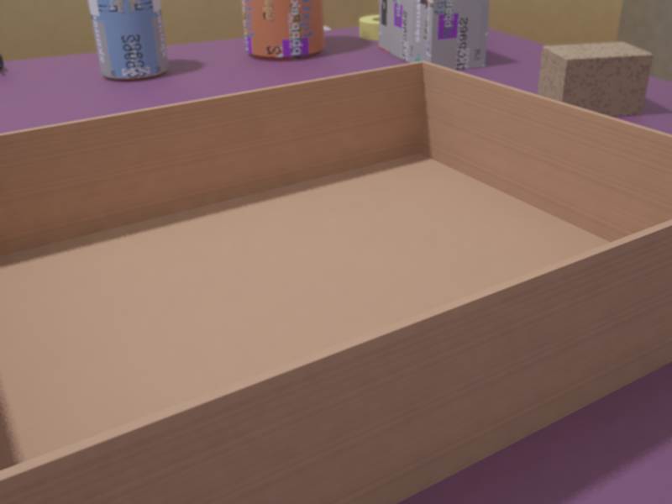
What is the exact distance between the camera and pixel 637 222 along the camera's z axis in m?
0.337

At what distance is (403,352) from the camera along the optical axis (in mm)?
187

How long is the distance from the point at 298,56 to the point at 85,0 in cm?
340.8

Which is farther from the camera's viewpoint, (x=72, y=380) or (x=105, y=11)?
(x=105, y=11)

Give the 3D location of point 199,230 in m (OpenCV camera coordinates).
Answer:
(-0.074, -0.012, 0.378)

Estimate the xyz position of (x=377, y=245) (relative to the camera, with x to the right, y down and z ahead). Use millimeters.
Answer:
(21, -3, 357)

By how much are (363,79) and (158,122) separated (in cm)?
13.1

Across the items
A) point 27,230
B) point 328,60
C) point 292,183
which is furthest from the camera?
point 328,60

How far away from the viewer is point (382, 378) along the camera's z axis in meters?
0.187

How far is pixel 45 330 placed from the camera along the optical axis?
296mm

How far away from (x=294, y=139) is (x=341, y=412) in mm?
262

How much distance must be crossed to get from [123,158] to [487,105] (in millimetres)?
207

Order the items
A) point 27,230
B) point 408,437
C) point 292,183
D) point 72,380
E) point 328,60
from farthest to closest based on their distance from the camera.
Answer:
point 328,60 → point 292,183 → point 27,230 → point 72,380 → point 408,437

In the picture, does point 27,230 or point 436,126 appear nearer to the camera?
point 27,230

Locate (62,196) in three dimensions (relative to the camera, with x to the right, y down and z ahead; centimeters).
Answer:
(-14.2, -2.9, 36.1)

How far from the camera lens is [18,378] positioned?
0.267 m

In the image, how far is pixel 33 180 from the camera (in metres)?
0.350

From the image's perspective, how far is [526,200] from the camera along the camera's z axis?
1.309 feet

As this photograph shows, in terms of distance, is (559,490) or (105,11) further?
(105,11)

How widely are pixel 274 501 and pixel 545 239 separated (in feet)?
0.742

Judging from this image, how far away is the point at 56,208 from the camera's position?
1.188 ft

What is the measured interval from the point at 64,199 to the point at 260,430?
0.781 feet

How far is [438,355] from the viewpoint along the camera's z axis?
0.195 meters
